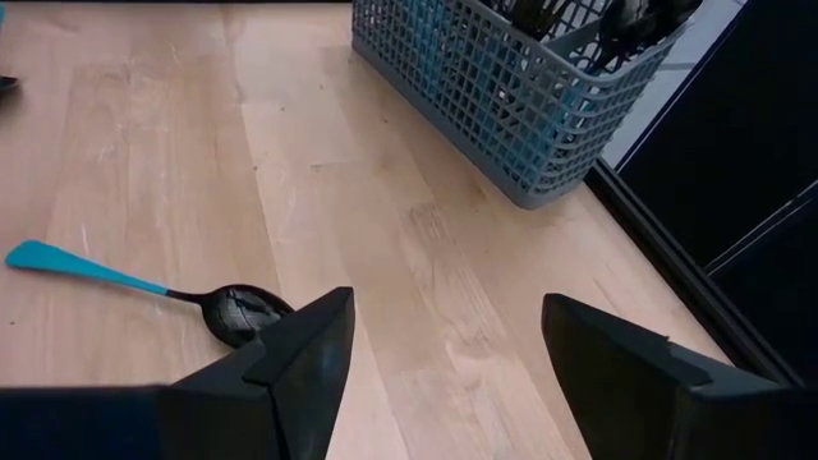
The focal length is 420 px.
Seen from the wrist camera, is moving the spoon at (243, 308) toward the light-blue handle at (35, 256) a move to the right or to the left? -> Left.
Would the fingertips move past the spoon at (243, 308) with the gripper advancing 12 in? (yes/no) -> Yes.
